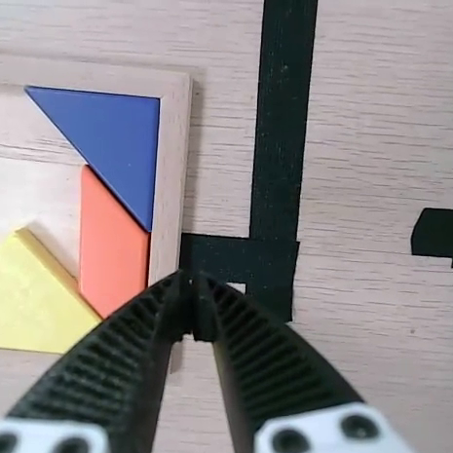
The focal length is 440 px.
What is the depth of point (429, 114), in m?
0.160
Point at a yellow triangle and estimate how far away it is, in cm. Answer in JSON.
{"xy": [17, 301], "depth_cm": 17.3}
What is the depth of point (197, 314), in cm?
12.6
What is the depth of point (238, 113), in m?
0.163
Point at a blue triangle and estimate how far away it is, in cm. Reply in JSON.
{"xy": [112, 129], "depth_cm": 16.0}
